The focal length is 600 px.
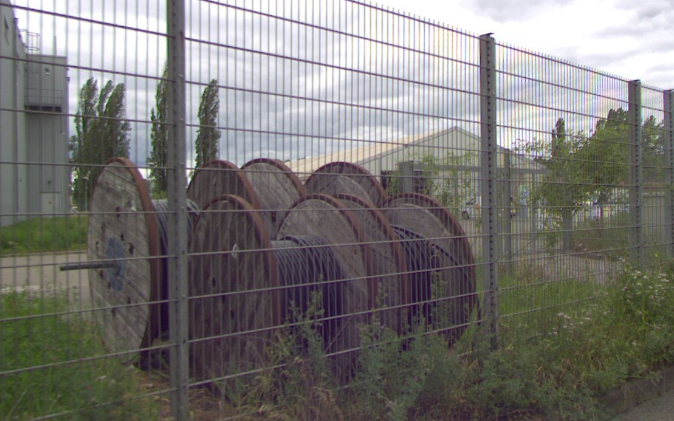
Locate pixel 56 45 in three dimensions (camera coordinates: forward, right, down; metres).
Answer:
(2.50, -1.17, -0.67)

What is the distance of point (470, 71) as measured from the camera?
4.25 meters

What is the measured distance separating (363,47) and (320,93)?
0.40m

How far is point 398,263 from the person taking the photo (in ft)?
14.1

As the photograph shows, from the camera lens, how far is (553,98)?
16.3 feet

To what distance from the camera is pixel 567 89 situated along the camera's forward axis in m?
5.12

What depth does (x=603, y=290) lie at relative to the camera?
6754 mm

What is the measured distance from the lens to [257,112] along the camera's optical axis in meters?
3.10

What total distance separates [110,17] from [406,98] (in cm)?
190

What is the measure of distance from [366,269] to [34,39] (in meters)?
2.87

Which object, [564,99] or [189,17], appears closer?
[189,17]

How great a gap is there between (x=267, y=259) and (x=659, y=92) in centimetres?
502

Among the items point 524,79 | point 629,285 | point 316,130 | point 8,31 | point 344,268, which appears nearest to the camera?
point 8,31

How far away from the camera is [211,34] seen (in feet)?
9.51

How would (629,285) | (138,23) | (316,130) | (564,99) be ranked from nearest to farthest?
(138,23) → (316,130) → (564,99) → (629,285)

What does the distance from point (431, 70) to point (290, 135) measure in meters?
1.12

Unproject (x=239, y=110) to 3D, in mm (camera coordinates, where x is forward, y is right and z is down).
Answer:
(3050, -494, -490)

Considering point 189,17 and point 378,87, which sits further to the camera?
point 378,87

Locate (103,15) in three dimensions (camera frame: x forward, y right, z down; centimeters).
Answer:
(260, -101, -81)

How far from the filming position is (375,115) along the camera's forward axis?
3589 mm

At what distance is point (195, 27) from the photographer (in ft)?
9.21

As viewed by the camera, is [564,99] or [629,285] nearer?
[564,99]

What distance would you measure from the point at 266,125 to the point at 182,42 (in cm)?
60
